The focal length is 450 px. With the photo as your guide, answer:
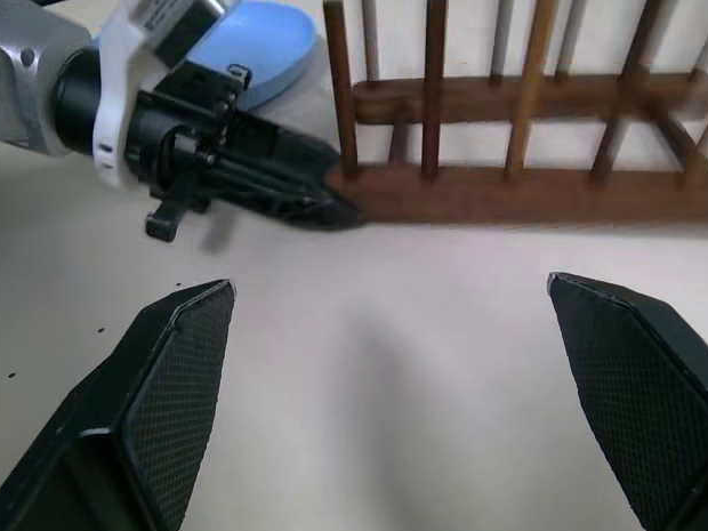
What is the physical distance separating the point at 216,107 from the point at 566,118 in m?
0.210

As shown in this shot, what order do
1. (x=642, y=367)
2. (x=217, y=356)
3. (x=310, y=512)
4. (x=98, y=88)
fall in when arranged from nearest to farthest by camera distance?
(x=642, y=367)
(x=217, y=356)
(x=310, y=512)
(x=98, y=88)

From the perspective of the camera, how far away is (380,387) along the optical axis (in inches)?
6.79

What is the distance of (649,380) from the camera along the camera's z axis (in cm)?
6.8

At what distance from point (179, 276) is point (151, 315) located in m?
0.155

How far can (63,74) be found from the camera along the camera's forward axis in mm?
192

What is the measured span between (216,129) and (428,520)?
0.179 m

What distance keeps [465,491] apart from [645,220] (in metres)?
0.154

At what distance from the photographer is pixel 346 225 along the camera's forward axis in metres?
0.229

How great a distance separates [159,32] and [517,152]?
0.530 ft

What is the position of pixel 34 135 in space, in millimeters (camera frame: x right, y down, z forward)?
(-141, -58, 196)

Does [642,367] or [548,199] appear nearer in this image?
[642,367]

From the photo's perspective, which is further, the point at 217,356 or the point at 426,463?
the point at 426,463

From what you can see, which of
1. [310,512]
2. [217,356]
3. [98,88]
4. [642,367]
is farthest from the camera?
[98,88]

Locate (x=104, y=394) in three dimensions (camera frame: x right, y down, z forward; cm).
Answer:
(-3.4, 1.7, 6.0)

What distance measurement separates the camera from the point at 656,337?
0.069m

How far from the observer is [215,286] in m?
0.095

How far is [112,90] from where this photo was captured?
7.08 inches

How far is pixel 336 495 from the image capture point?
150mm

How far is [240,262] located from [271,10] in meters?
0.258

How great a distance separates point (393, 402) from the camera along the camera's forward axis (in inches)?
6.62

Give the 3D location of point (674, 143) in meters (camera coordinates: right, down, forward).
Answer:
(0.174, -0.067, 0.243)
